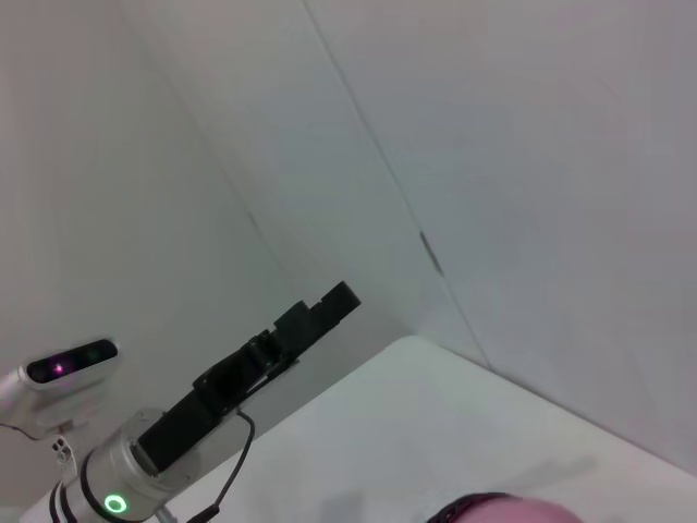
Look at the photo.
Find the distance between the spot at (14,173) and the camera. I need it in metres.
Approximately 0.969 metres.

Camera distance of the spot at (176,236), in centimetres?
Approximately 107.6 centimetres.

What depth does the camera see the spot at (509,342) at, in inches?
Approximately 22.2 inches.

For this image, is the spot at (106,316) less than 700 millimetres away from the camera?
No.

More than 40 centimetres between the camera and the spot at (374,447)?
Yes.

